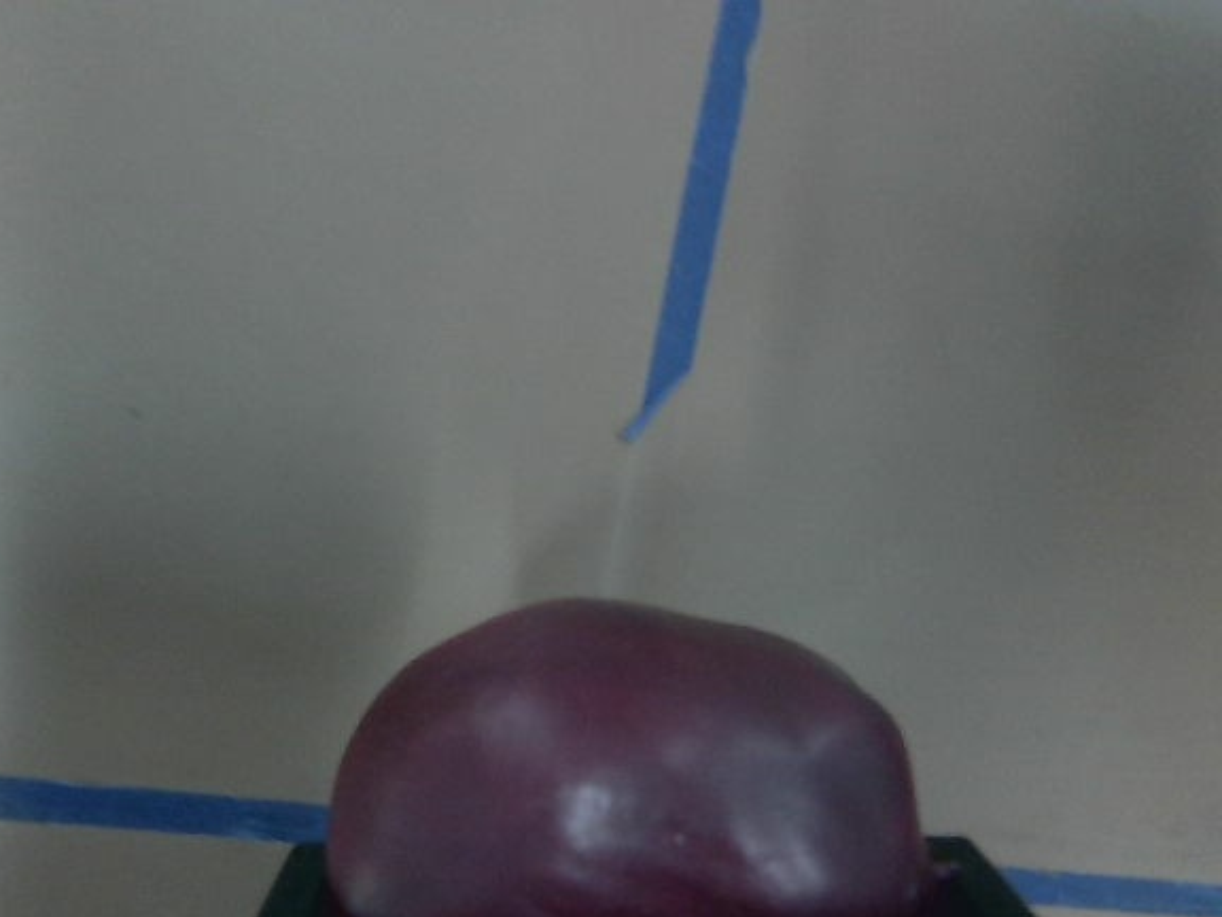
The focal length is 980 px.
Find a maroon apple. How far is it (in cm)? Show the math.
Pixel: (612, 807)
Opposite edges: (332, 809), (915, 809)
Apparent size = 915 − 332 = 583 px
Physical size ≈ 8.8 cm
Depth = focal length × physical size / apparent size = 980 × 8.8 / 583 = 14.8 cm
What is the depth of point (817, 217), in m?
0.23
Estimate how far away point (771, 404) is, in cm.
23.0
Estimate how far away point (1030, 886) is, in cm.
25.5
